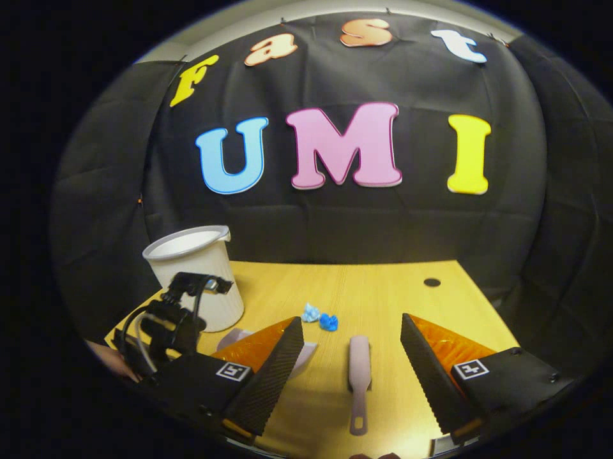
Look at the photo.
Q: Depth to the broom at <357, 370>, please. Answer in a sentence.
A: From where the picture was taken, the broom at <357, 370> is about 0.253 m away.
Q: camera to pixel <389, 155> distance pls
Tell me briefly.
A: The picture puts pixel <389, 155> at a depth of 0.559 m.
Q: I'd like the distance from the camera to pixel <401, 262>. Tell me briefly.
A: Pixel <401, 262> appears at a camera distance of 0.675 m.
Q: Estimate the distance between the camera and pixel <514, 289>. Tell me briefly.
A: Pixel <514, 289> appears at a camera distance of 0.526 m.
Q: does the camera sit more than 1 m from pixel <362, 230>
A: No.
